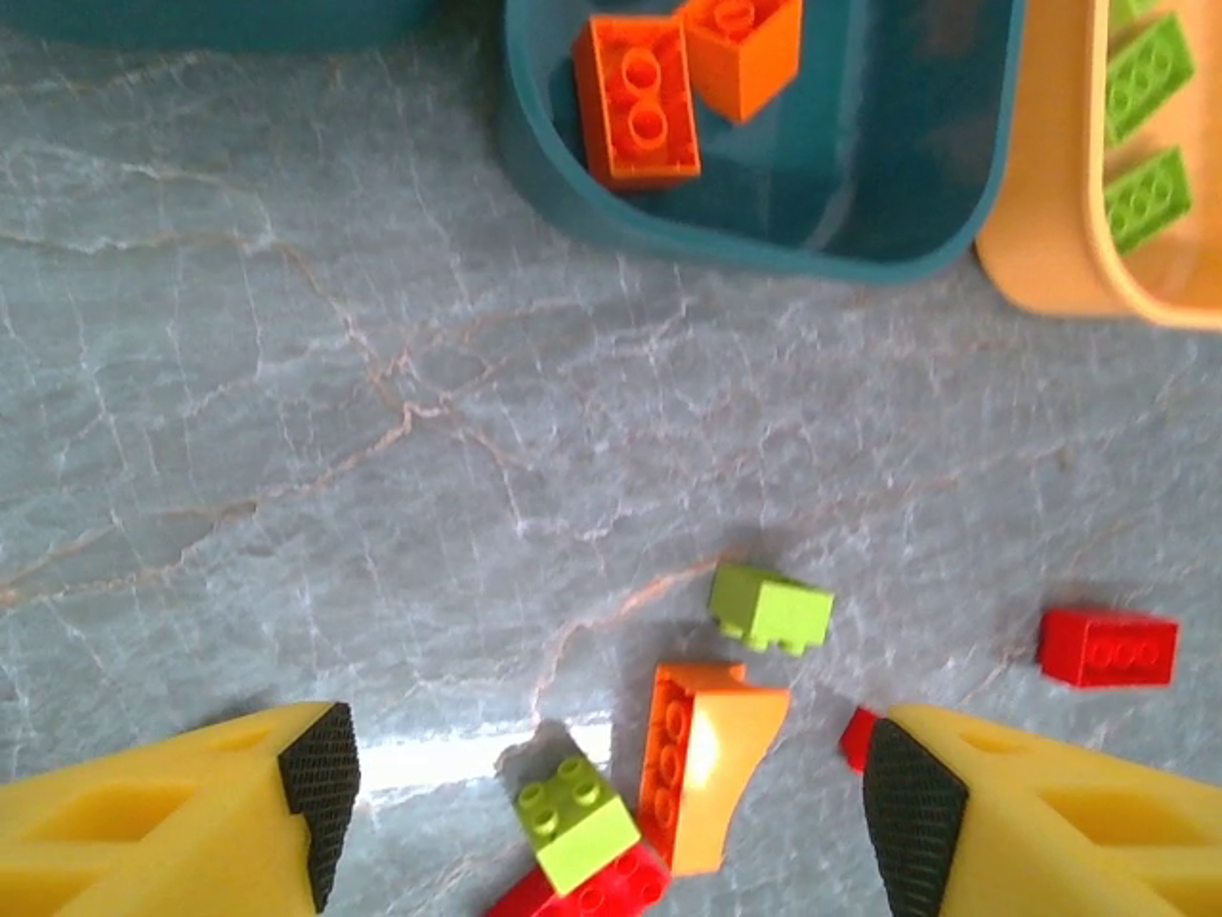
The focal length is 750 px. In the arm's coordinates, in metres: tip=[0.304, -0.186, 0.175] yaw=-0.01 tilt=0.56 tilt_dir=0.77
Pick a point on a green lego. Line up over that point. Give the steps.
Green lego: pixel (579, 826)
Spot straight below the gripper: (413, 539)
Offset right in the image ≈ 0.044 m
Offset up in the image ≈ -0.092 m
Image right, in the arm's axes = (cos(yaw), sin(yaw)) = (cos(-0.01), sin(-0.01)) = (1.000, -0.010)
Image up, in the arm's axes = (-sin(yaw), cos(yaw)) = (0.010, 1.000)
Move = offset right * image right + offset up * image up = 0.044 * (1.000, -0.010) + (-0.092) * (0.010, 1.000) = (0.043, -0.092) m
Goal = tip + move = (0.304, -0.186) + (0.043, -0.092) = (0.347, -0.278) m
Length of the move = sqrt(0.043^2 + (-0.092)^2) = 0.102 m
Lined up already (within 0.02 m)? 0.102 >= 0.02, so no
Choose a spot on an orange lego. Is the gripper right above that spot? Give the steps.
Orange lego: pixel (631, 58)
Spot straight below the gripper: (413, 539)
Offset right in the image ≈ 0.068 m
Offset up in the image ≈ 0.152 m
Image right, in the arm's axes = (cos(yaw), sin(yaw)) = (cos(-0.01), sin(-0.01)) = (1.000, -0.010)
Image up, in the arm's axes = (-sin(yaw), cos(yaw)) = (0.010, 1.000)
Move = offset right * image right + offset up * image up = 0.068 * (1.000, -0.010) + 0.152 * (0.010, 1.000) = (0.070, 0.151) m
Goal = tip + move = (0.304, -0.186) + (0.070, 0.151) = (0.374, -0.035) m
Length of the move = sqrt(0.070^2 + 0.151^2) = 0.166 m
Lined up (within 0.02 m)? 0.166 >= 0.02, so no
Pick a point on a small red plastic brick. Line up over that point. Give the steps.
Small red plastic brick: pixel (1093, 648)
Spot straight below the gripper: (413, 539)
Offset right in the image ≈ 0.293 m
Offset up in the image ≈ -0.071 m
Image right, in the arm's axes = (cos(yaw), sin(yaw)) = (cos(-0.01), sin(-0.01)) = (1.000, -0.010)
Image up, in the arm's axes = (-sin(yaw), cos(yaw)) = (0.010, 1.000)
Move = offset right * image right + offset up * image up = 0.293 * (1.000, -0.010) + (-0.071) * (0.010, 1.000) = (0.292, -0.074) m
Goal = tip + move = (0.304, -0.186) + (0.292, -0.074) = (0.596, -0.260) m
Length of the move = sqrt(0.292^2 + (-0.074)^2) = 0.301 m
Lined up already (within 0.02 m)? 0.301 >= 0.02, so no
